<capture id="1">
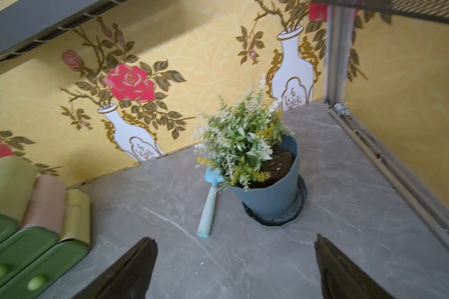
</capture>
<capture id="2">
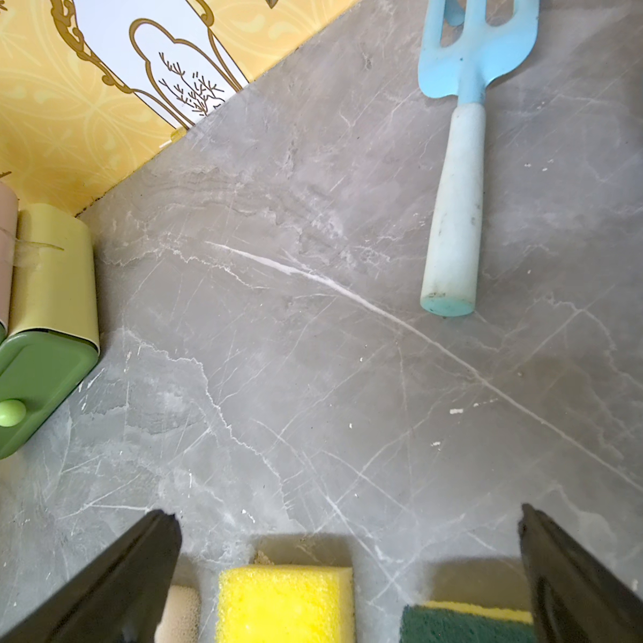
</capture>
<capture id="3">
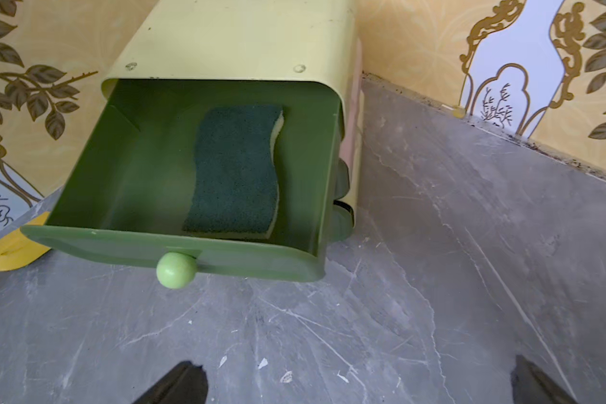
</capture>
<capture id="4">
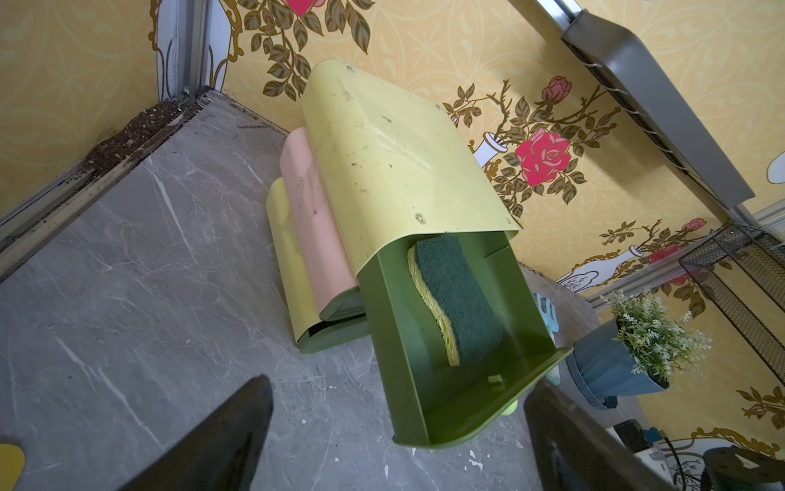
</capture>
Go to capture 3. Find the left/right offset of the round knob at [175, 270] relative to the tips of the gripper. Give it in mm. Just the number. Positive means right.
-113
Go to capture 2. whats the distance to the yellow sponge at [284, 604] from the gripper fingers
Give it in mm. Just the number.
108
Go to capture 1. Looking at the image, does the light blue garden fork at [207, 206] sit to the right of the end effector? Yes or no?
no
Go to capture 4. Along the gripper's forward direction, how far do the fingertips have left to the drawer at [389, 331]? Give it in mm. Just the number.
76
